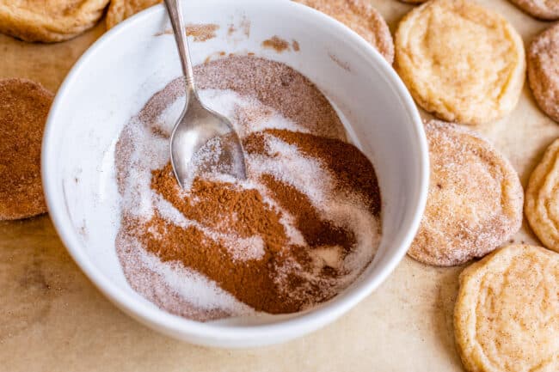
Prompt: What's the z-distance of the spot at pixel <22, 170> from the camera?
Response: 0.387m

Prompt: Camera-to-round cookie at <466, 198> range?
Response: 0.404m

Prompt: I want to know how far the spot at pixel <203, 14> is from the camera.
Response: 0.374m

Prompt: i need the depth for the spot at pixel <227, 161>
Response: 0.379m

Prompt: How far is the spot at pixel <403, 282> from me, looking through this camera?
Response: 0.395m

